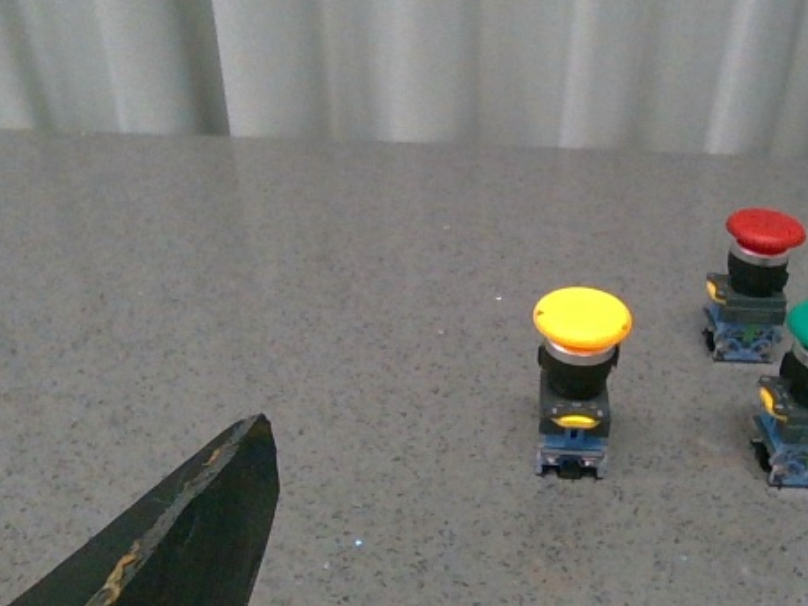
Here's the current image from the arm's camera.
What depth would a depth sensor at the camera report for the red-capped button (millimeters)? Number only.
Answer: 351
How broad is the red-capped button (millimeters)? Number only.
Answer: 37
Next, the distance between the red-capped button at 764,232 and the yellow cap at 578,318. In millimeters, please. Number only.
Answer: 130
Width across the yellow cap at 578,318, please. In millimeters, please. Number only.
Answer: 38
